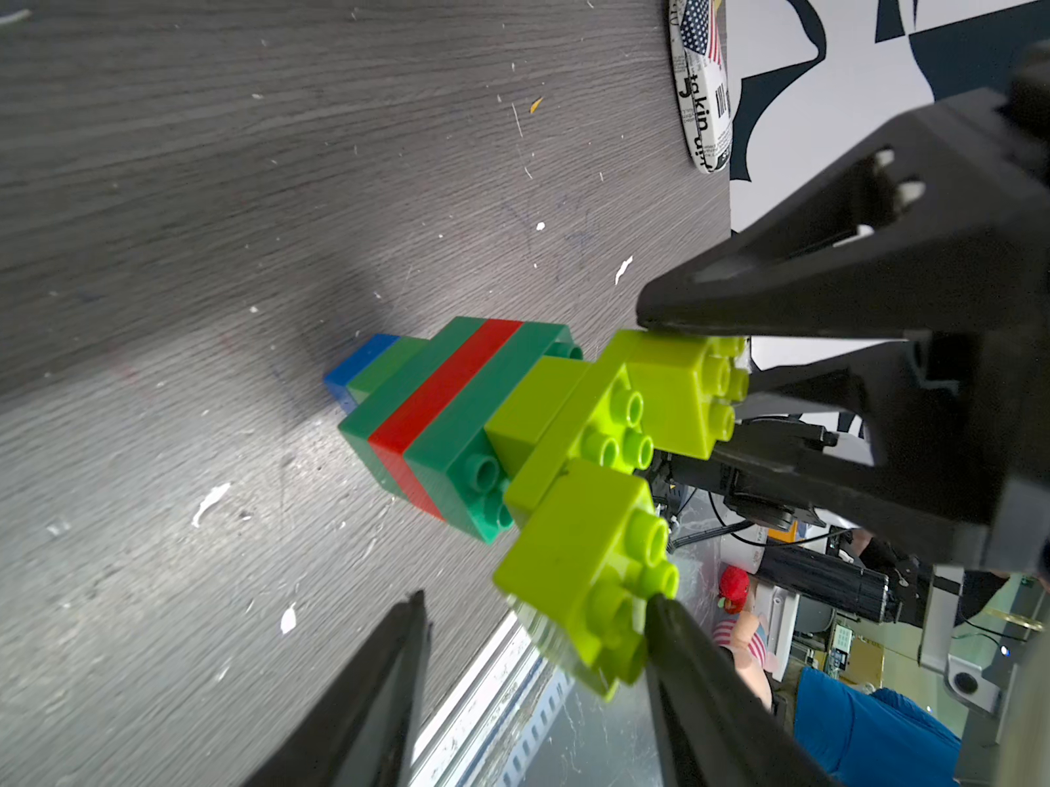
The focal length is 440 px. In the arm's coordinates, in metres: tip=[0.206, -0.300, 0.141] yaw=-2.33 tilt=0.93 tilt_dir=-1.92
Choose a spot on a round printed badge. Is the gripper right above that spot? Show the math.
Round printed badge: pixel (706, 88)
Where the gripper would land: (529, 628)
Gap right in the image ~ 0.345 m
Gap up in the image ~ 0.242 m
Image right, in the arm's axes = (cos(yaw), sin(yaw)) = (cos(-2.33), sin(-2.33)) = (-0.688, -0.725)
Image up, in the arm's axes = (-sin(yaw), cos(yaw)) = (0.725, -0.688)
Move = gap right * image right + gap up * image up = 0.345 * (-0.688, -0.725) + 0.242 * (0.725, -0.688) = (-0.062, -0.417) m
Goal = tip + move = (0.206, -0.300) + (-0.062, -0.417) = (0.144, -0.717) m
Distance to move = sqrt((-0.062)**2 + (-0.417)**2) = 0.422 m
Lined up (within 0.02 m)? 0.422 >= 0.02, so no
